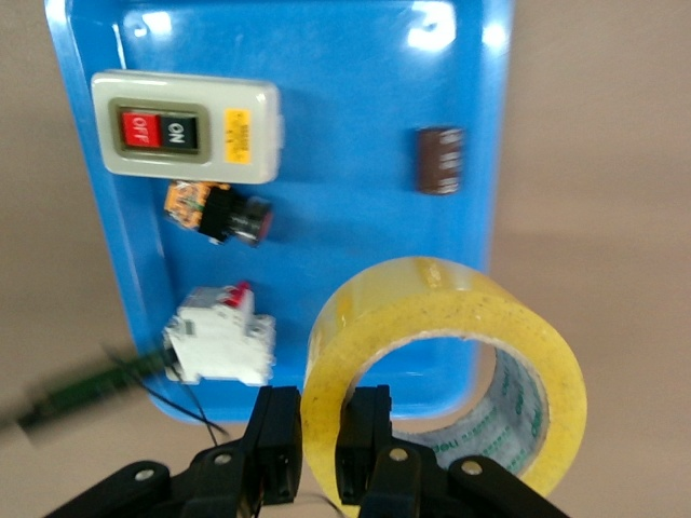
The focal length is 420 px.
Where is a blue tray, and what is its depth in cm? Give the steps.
Position in the image: (365, 72)
Edges: (94, 193), (493, 193)
Size in pixels = 493 − 94 = 399 px
Actual size ≈ 26.4 cm
Distance = focal length × actual size ÷ size in pixels = 420 × 26.4 ÷ 399 = 27.8 cm
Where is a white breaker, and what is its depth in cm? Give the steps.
Position in the image: (217, 335)
Edges: (219, 288), (219, 379)
Size in pixels = 379 − 288 = 91 px
Actual size ≈ 7.0 cm
Distance = focal length × actual size ÷ size in pixels = 420 × 7.0 ÷ 91 = 32.3 cm
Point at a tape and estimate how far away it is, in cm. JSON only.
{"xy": [526, 425], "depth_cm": 15.1}
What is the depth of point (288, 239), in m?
0.32
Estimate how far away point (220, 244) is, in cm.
28.9
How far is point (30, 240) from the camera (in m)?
0.32
